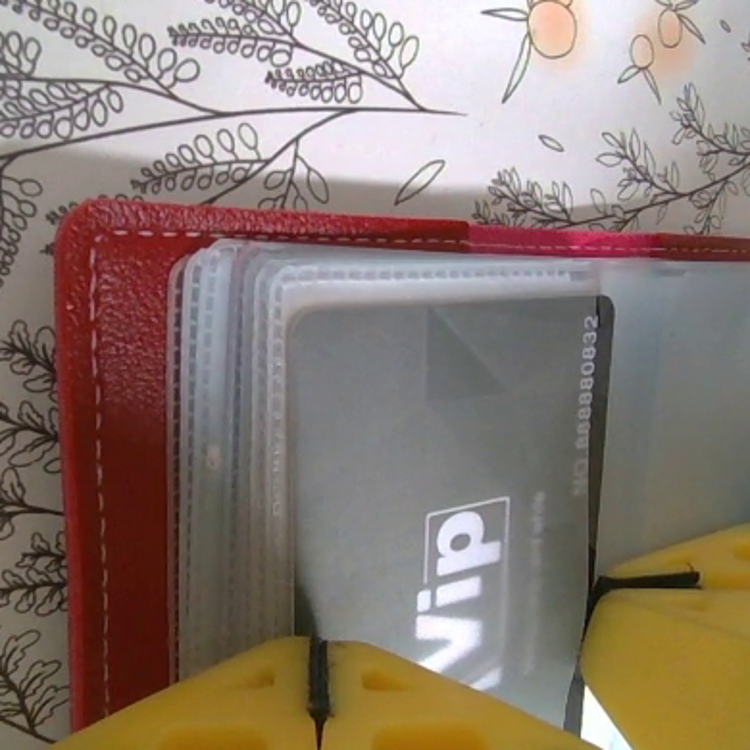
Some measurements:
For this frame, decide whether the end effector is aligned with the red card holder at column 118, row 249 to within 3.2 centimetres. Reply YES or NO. NO
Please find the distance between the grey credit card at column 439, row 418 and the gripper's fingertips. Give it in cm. 3.7
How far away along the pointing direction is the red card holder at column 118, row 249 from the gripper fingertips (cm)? 1.3
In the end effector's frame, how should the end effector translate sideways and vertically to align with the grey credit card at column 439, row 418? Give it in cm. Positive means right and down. 1.6, -2.8
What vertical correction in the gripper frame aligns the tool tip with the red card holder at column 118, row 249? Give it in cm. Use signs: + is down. -5.1
